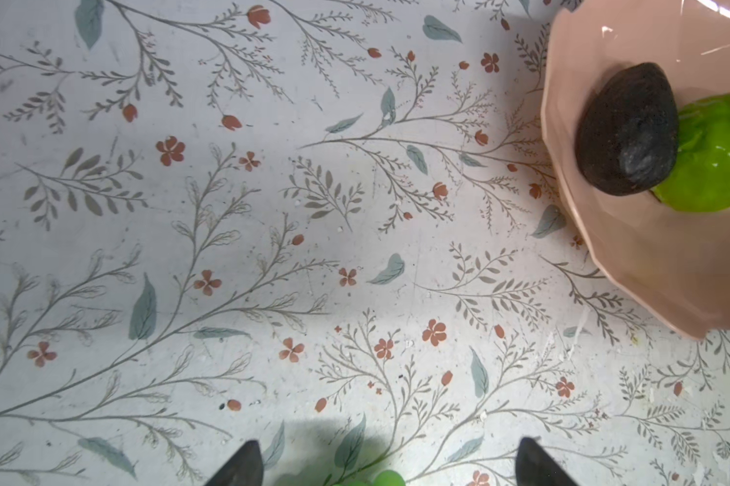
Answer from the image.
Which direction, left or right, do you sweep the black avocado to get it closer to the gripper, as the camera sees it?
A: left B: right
A
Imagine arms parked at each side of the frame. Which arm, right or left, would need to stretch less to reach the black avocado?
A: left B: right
B
